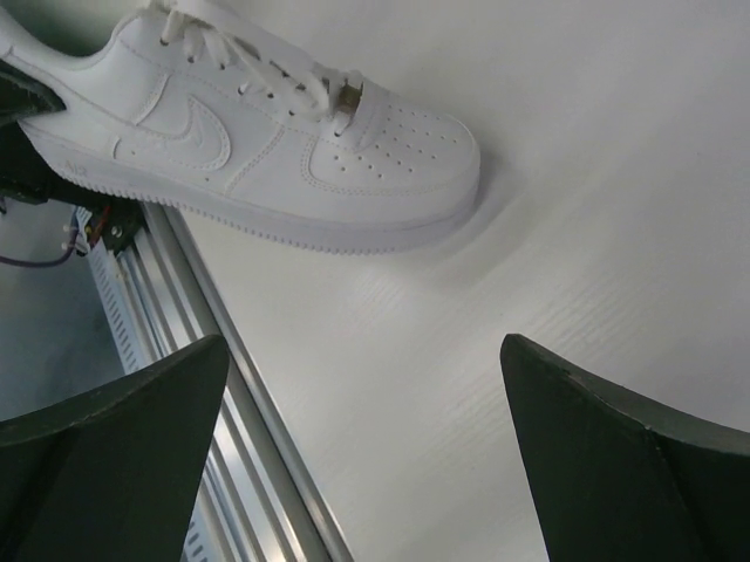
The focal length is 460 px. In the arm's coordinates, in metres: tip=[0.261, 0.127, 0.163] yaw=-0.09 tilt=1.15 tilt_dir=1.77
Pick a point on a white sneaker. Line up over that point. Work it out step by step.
White sneaker: pixel (302, 155)
Where the gripper would land: (503, 359)
Error right in the image ≈ -0.069 m
Error up in the image ≈ 0.105 m
Image right, in the arm's axes = (cos(yaw), sin(yaw)) = (cos(-0.09), sin(-0.09)) = (0.996, -0.090)
Image up, in the arm's axes = (-sin(yaw), cos(yaw)) = (0.090, 0.996)
Move = error right × image right + error up × image up = -0.069 × (0.996, -0.090) + 0.105 × (0.090, 0.996) = (-0.059, 0.111) m
Target = tip + move = (0.261, 0.127) + (-0.059, 0.111) = (0.202, 0.238) m
Length of the move = √((-0.059)² + 0.111²) = 0.126 m
Lined up before the move (within 0.02 m)? 0.126 ≥ 0.02, so no
